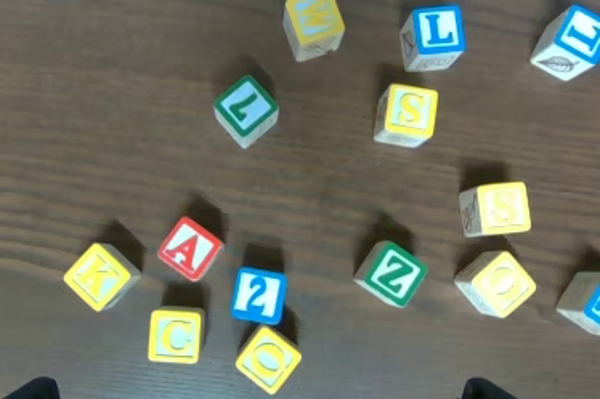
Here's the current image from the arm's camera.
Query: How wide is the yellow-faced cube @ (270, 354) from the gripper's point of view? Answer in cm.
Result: About 3.1 centimeters
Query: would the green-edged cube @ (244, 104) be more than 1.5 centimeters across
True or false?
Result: True
